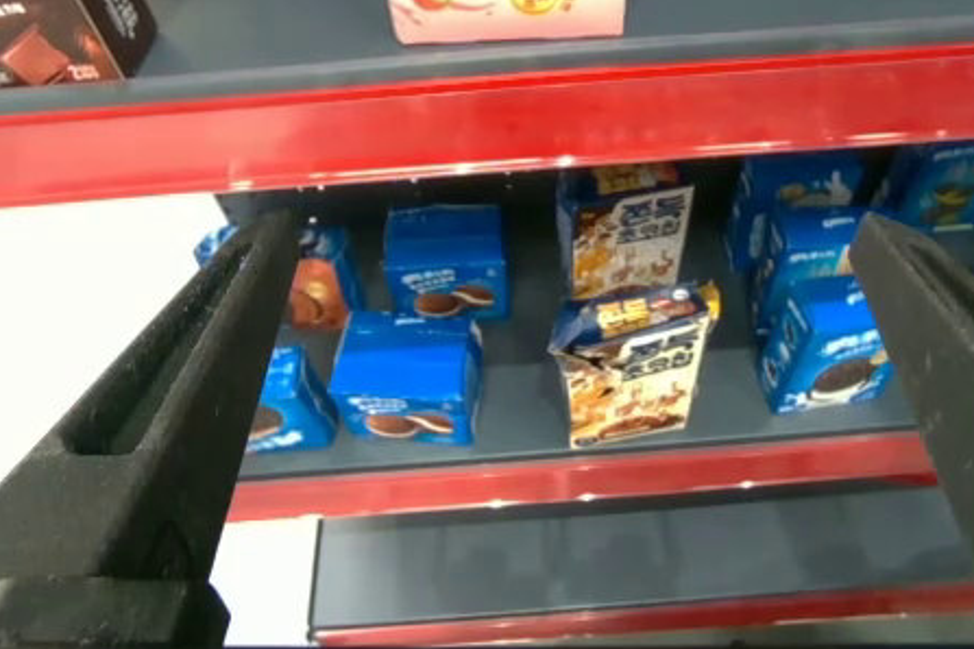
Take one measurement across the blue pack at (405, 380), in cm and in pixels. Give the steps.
Physical span ≈ 10.3 cm
Endpoints: (401, 437), (410, 316)
Apparent span = √((410 - 401)² + (437 - 316)²) = 121 px
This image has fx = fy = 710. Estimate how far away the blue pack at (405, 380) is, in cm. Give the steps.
Depth = focal length · physical span / apparent span = 710 · 10.3 / 121 = 60.4 cm
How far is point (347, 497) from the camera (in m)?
0.607
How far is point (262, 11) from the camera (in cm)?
31.1
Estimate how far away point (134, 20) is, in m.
0.289
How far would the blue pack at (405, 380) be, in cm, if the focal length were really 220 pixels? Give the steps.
Depth = focal length · physical span / apparent span = 220 · 10.3 / 121 = 18.7 cm
